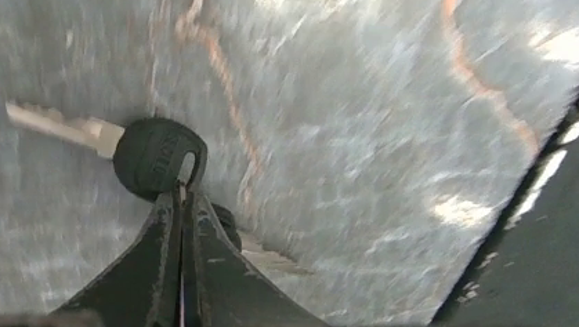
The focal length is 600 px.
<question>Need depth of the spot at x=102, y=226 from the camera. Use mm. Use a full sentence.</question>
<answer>Along the camera's viewing axis, the spot at x=102, y=226 is 176 mm out.</answer>
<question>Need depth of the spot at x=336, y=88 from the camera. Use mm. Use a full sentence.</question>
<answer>Along the camera's viewing axis, the spot at x=336, y=88 is 164 mm out.</answer>
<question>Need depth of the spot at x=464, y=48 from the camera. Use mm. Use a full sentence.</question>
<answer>Along the camera's viewing axis, the spot at x=464, y=48 is 165 mm out.</answer>
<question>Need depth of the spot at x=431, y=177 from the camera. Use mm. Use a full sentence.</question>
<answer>Along the camera's viewing axis, the spot at x=431, y=177 is 188 mm out.</answer>
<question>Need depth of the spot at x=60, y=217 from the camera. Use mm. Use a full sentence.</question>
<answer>Along the camera's viewing axis, the spot at x=60, y=217 is 171 mm out.</answer>
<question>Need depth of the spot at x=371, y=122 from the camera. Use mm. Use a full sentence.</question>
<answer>Along the camera's viewing axis, the spot at x=371, y=122 is 173 mm out.</answer>
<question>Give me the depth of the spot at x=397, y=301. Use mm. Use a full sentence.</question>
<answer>The picture puts the spot at x=397, y=301 at a depth of 217 mm.</answer>
